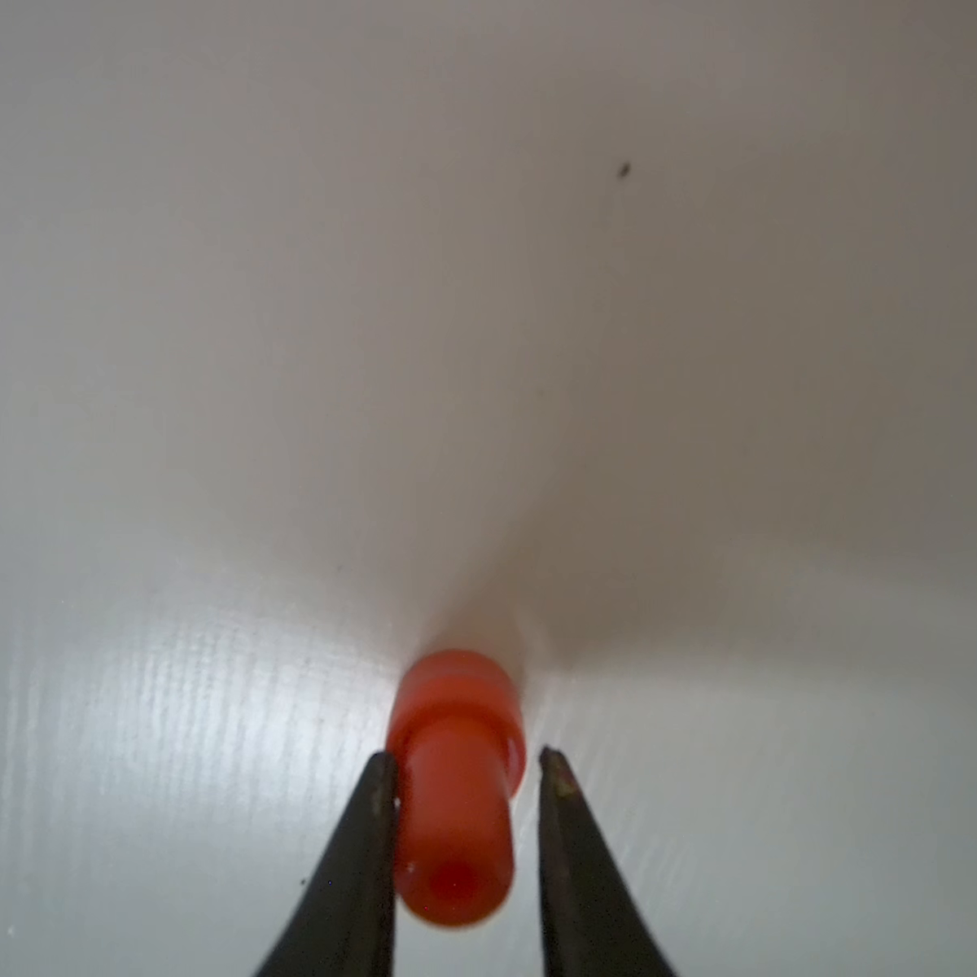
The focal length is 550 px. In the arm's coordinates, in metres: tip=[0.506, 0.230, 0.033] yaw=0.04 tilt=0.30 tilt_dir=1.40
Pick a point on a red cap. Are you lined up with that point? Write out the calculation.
Red cap: at (457, 741)
Going straight down, the gripper lands at: (469, 792)
Gap right in the picture: about -0.002 m
Gap up in the picture: about 0.010 m
Picture right, in the arm's axes = (cos(yaw), sin(yaw)) = (cos(0.04), sin(0.04)) = (0.999, 0.040)
Picture up, in the arm's axes = (-sin(yaw), cos(yaw)) = (-0.040, 0.999)
Move = gap right * picture right + gap up * picture up = -0.002 * (0.999, 0.040) + 0.010 * (-0.040, 0.999) = (-0.002, 0.010) m
New position = tip + move = (0.506, 0.230) + (-0.002, 0.010) = (0.504, 0.240) m
Length of the move = sqrt((-0.002)^2 + 0.010^2) = 0.010 m
Lined up (within 0.02 m)? 0.010 < 0.02, so yes
